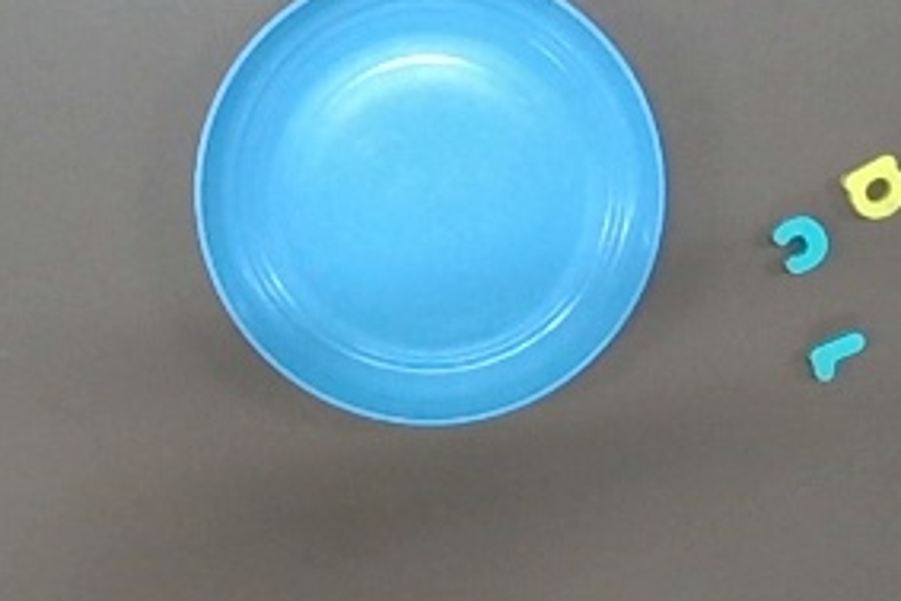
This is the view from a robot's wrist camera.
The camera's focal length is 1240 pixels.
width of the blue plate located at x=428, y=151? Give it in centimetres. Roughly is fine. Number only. 20
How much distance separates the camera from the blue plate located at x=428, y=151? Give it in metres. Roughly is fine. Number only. 0.54
